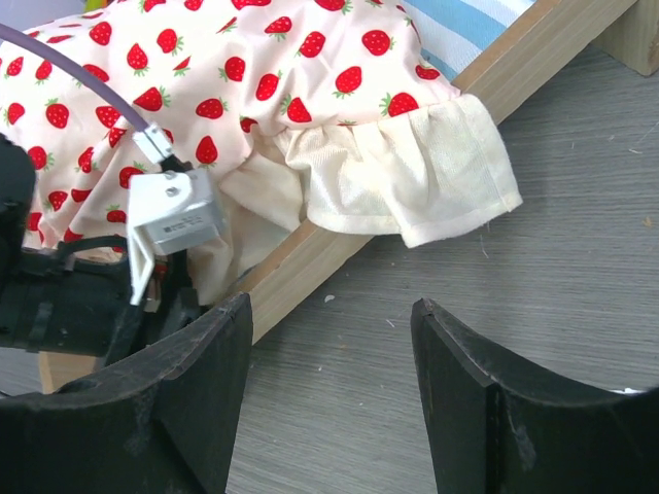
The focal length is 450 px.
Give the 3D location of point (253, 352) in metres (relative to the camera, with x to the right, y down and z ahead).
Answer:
(-0.073, 0.103, 0.434)

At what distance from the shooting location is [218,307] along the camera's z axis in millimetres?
132

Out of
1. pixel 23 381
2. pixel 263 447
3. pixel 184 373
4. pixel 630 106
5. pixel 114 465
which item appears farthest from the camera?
pixel 23 381

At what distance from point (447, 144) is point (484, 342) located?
0.565 ft

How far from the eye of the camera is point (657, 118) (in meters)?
0.30

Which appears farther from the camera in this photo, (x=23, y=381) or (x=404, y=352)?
(x=23, y=381)

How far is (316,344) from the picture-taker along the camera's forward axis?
15.76 inches

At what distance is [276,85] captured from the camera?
272mm

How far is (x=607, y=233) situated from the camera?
0.992ft

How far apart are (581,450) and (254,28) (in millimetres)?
281

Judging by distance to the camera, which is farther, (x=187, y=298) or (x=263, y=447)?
(x=263, y=447)

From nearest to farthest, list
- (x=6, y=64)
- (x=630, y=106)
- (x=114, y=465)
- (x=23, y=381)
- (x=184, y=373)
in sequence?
(x=114, y=465) < (x=184, y=373) < (x=630, y=106) < (x=6, y=64) < (x=23, y=381)

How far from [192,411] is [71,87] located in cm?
29.5

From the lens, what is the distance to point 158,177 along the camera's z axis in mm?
243

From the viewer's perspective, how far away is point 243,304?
0.454 ft

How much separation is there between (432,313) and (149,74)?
10.11 inches

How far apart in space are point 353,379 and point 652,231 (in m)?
0.24

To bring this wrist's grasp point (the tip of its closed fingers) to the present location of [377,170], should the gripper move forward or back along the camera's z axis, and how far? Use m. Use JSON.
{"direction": "forward", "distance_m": 0.105}

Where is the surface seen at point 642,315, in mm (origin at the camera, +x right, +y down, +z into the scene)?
(202, 44, 280)

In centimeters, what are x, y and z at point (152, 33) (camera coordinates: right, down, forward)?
(-11.7, -14.1, 29.7)

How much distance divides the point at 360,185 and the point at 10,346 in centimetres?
21.3

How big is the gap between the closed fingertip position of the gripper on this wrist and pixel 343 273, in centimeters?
25.6

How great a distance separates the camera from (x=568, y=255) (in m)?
0.31

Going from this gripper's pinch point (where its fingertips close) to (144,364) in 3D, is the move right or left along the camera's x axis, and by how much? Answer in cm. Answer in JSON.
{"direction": "left", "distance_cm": 3.7}

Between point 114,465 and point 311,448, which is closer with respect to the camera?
point 114,465

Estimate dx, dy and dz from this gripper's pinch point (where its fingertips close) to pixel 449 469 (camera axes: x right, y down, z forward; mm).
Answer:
(27, 31, -50)

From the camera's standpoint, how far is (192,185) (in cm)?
23.6
